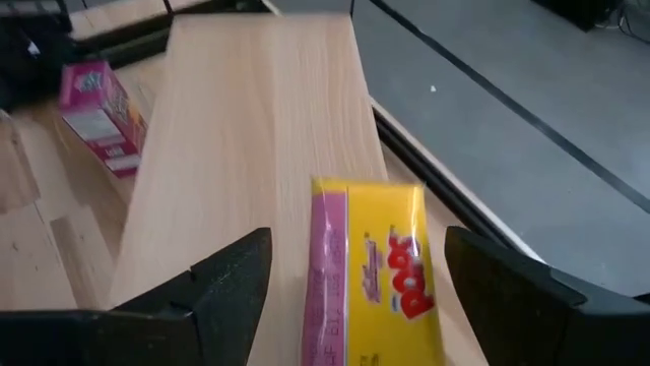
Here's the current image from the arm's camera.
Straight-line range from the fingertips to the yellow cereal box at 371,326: 2.7cm.
